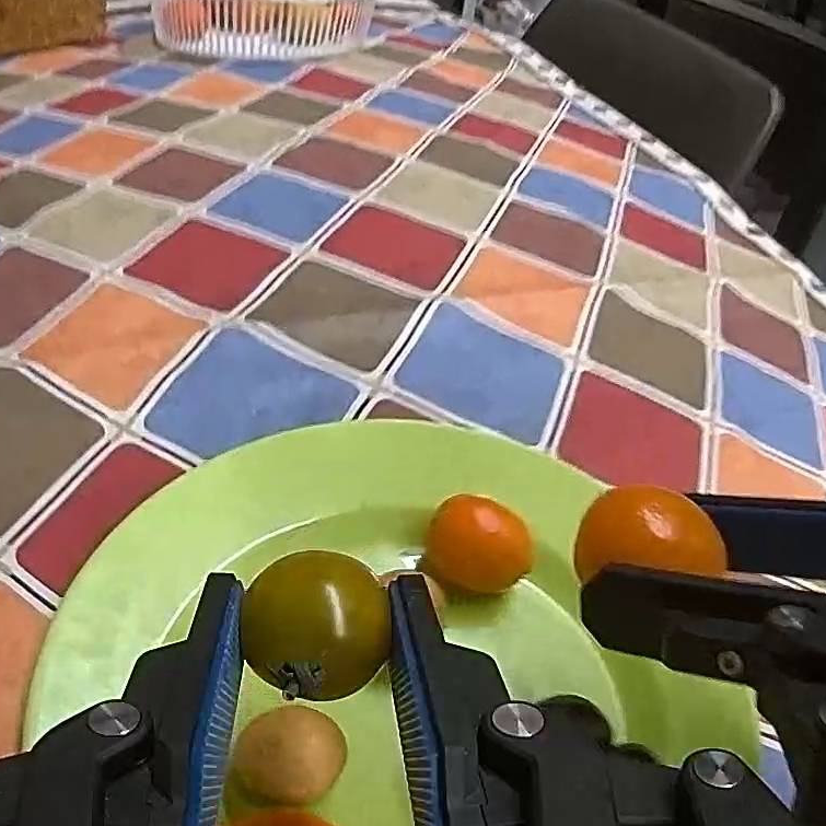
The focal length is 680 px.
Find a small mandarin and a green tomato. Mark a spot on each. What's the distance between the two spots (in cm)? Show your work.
Small mandarin: at (478, 542), depth: about 19.9 cm
Green tomato: at (320, 624), depth: about 10.4 cm
Offset in the image plane: about 4.9 cm
Depth offset = 19.9 - 10.4 = 9.5 cm
Distance = sqrt(offset in the image plane^2 + depth offset^2) = sqrt(4.9^2 + 9.5^2) = 10.7 cm
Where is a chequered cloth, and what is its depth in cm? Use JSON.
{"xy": [104, 293], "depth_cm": 31.5}
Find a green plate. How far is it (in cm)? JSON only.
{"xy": [104, 621], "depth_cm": 18.2}
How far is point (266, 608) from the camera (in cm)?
10.7
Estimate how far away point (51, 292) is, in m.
0.315
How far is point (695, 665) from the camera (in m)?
0.099
